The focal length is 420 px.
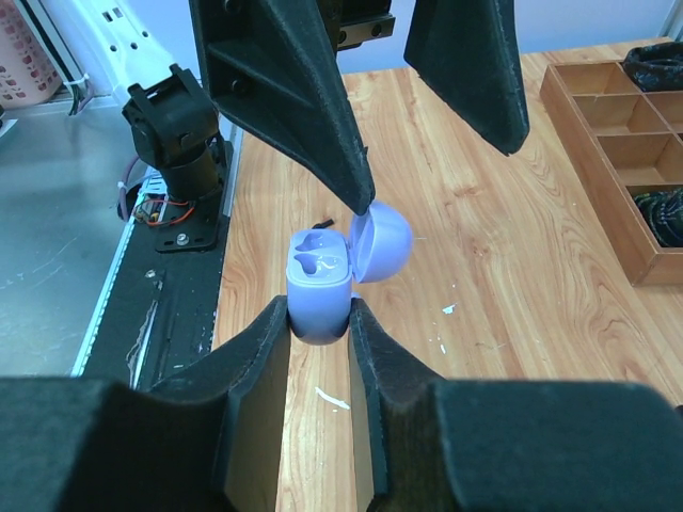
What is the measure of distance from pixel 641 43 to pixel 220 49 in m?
0.82

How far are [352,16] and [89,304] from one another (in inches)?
15.56

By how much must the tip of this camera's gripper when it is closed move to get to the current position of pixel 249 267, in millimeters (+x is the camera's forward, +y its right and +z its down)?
(297, -89, -5)

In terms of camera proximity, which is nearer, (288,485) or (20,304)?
(288,485)

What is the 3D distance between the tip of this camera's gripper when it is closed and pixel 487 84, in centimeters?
10.7

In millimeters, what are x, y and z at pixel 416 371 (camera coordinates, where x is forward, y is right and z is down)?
(83, 16, 24)

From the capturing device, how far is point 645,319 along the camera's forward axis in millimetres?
367

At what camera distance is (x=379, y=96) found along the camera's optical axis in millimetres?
647

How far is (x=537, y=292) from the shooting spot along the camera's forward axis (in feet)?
1.30

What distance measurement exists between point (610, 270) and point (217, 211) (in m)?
0.43

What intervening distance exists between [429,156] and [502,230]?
0.492 ft

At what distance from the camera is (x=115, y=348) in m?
0.39

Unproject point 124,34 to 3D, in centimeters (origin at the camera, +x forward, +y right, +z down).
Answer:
(38.3, -19.9, -20.4)

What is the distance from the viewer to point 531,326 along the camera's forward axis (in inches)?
14.67

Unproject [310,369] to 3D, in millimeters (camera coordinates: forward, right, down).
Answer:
(365, -25, 102)

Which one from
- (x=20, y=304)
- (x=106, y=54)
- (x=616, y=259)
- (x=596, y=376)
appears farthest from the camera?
(x=20, y=304)

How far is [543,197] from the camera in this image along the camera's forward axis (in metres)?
0.47

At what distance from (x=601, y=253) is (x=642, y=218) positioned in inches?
2.05

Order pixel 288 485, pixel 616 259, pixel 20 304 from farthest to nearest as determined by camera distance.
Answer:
pixel 20 304, pixel 616 259, pixel 288 485

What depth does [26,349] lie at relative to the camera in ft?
1.31

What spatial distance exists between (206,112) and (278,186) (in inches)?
5.19

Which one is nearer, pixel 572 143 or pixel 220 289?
pixel 220 289

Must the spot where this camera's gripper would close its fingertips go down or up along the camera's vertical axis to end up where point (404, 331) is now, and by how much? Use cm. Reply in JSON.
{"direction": "down", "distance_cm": 5.2}

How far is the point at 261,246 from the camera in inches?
18.29

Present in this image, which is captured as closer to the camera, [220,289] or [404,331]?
[404,331]

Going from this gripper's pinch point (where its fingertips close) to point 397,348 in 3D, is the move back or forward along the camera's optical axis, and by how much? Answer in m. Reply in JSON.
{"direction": "back", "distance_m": 0.052}

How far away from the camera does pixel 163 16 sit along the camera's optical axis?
656 mm
